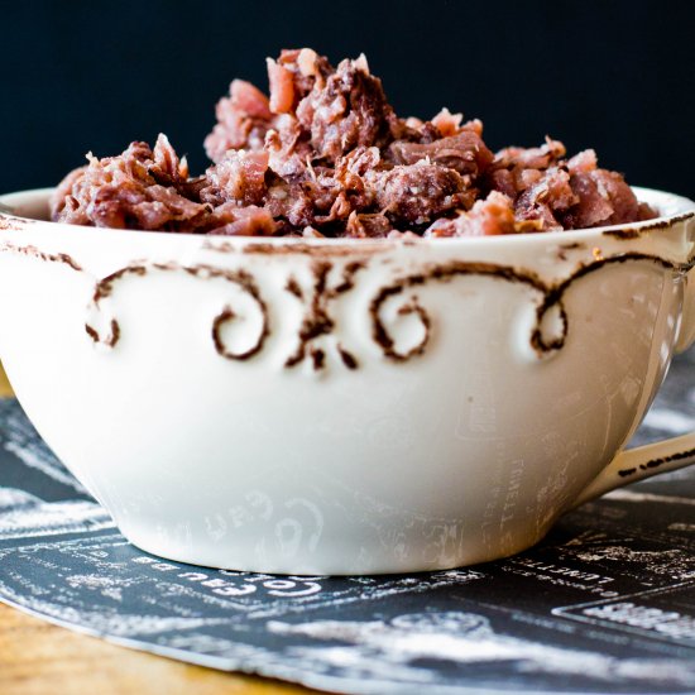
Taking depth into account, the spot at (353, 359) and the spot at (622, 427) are 2 inches apart.
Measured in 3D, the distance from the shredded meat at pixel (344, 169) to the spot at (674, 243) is 2 inches.
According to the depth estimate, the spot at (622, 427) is 14 inches from the camera.
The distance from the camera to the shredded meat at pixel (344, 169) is 13 inches.
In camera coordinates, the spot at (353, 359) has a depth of 12 inches.
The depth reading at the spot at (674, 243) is 13 inches.
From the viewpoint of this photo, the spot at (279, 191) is 13 inches away.
